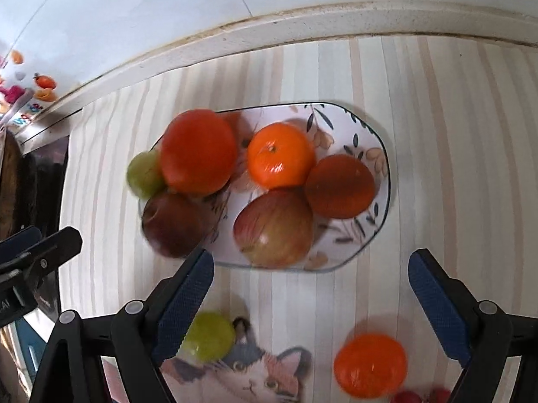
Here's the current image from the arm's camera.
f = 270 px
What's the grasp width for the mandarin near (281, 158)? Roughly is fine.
6 centimetres

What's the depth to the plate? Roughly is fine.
26 centimetres

